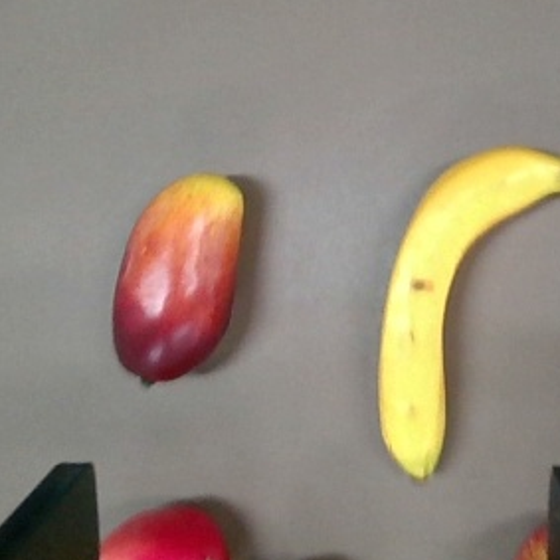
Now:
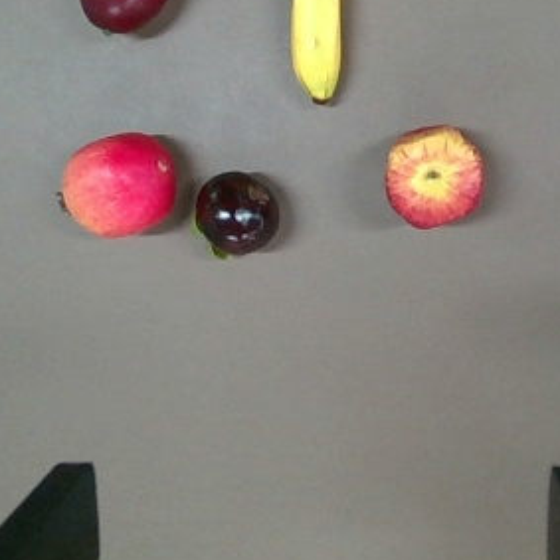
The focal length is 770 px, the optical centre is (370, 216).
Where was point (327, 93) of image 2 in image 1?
[427, 470]
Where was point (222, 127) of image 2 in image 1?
[292, 492]
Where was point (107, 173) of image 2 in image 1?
out of view
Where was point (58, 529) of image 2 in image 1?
on the gripper
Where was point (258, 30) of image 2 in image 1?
[337, 369]
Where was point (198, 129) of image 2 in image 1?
[262, 492]
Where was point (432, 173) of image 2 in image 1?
out of view
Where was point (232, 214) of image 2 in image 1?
out of view
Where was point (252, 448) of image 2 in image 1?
out of view
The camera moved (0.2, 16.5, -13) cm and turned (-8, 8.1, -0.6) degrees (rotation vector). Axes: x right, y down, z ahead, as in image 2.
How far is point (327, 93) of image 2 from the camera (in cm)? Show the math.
In image 1: (427, 470)
Lens distortion: small
Without the rotation = (427, 470) rotated by (8, -8.1, 0.6) degrees = (316, 355)
Disparity in y = 355 - 93 = 262 px
Pixels from centre = 355 - 216 = 139 px
Depth = (focal length * move down - pixels from centre * move ahead) / disparity = (770 * 16.5 - 139 * (-13)) / 262 = (12705 - (-1807)) / 262 = 14512 / 262 = 55.4 cm
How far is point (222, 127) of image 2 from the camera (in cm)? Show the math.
In image 1: (292, 492)
Lens distortion: small
Without the rotation = (292, 492) rotated by (8, -8.1, 0.6) degrees = (183, 379)
Disparity in y = 379 - 127 = 252 px
Pixels from centre = 379 - 216 = 163 px
Depth = (focal length * move down - pixels from centre * move ahead) / disparity = (770 * 16.5 - 163 * (-13)) / 252 = (12705 - (-2119)) / 252 = 14824 / 252 = 58.8 cm
